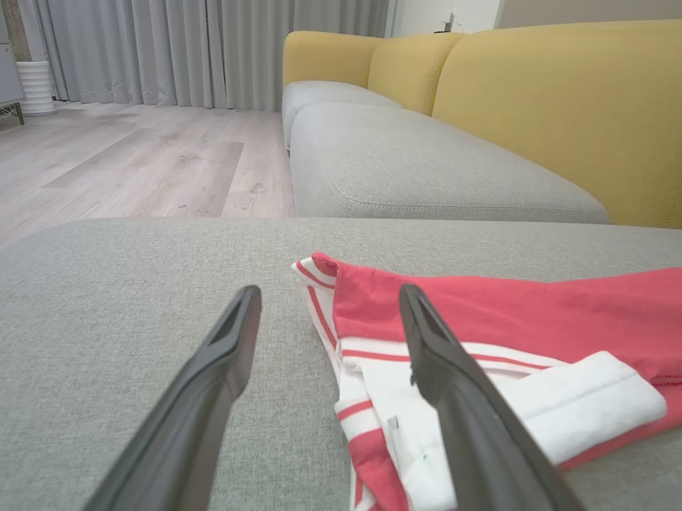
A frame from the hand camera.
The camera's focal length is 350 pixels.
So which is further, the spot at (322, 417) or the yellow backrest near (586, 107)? the yellow backrest near (586, 107)
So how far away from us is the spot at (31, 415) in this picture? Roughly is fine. around 15 cm
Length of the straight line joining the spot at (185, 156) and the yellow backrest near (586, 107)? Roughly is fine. around 173 cm
